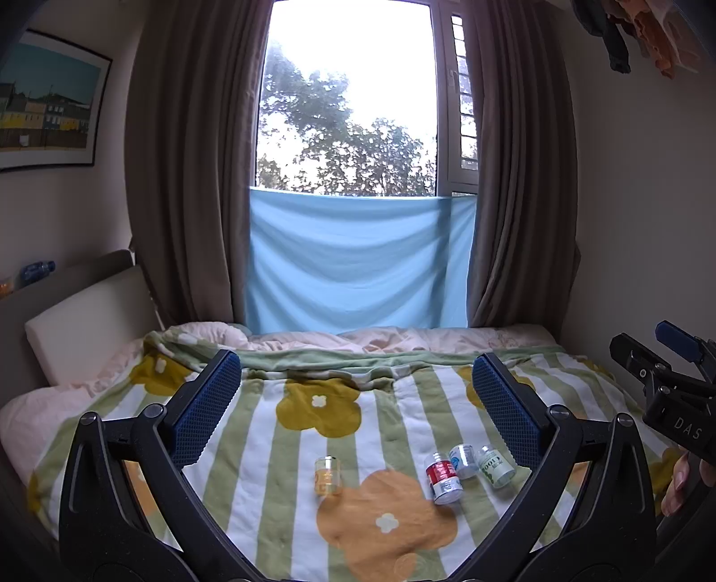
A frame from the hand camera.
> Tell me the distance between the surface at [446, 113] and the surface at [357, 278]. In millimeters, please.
899 mm.
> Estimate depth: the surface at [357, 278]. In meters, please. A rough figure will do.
1.25 m.
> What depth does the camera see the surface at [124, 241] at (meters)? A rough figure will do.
0.93 m.
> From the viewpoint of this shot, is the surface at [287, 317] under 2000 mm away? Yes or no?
Yes.
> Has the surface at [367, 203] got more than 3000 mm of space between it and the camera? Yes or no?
No.
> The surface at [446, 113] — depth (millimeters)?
1091 mm.
